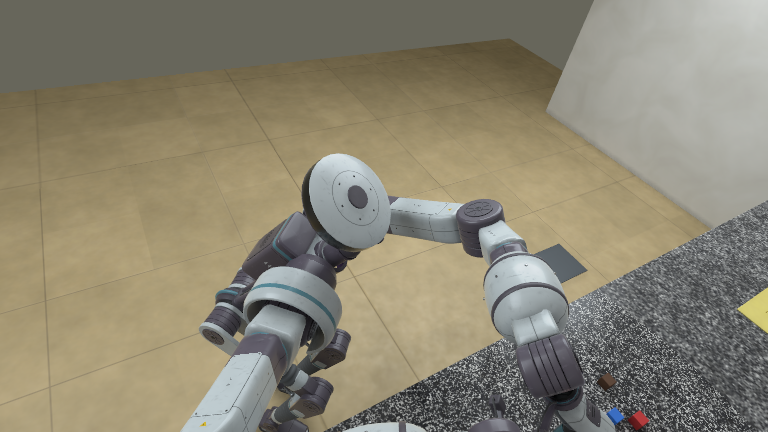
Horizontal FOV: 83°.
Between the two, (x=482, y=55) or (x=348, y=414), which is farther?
(x=482, y=55)

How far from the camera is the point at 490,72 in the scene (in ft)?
16.174

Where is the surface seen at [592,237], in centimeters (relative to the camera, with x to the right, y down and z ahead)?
(149.3, 15.4, 309.8)

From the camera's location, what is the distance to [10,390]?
6.119 feet

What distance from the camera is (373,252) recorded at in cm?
271.6

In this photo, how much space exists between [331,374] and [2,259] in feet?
6.191

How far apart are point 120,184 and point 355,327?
1.857m

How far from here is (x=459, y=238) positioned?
3.631 feet

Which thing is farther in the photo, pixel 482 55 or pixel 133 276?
pixel 482 55

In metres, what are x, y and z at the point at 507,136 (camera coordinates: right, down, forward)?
(1.129, -0.727, 3.956)

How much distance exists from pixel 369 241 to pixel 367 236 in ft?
0.046

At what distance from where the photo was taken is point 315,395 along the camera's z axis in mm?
1519

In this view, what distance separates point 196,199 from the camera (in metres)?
2.846

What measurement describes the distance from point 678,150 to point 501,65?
2319 millimetres

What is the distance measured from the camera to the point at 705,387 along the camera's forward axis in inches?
52.86

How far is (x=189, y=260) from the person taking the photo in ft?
8.151

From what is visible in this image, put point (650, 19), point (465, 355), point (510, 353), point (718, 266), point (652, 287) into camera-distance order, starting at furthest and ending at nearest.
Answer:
1. point (650, 19)
2. point (465, 355)
3. point (718, 266)
4. point (652, 287)
5. point (510, 353)

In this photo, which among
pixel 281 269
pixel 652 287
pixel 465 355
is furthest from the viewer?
pixel 465 355

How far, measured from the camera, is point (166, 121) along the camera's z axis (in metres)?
3.425

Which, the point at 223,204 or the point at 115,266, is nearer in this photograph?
the point at 115,266

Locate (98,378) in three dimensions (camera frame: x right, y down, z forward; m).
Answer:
(-1.286, 0.732, 1.949)

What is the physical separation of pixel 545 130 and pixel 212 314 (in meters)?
3.615

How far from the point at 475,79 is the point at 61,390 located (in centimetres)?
436.5
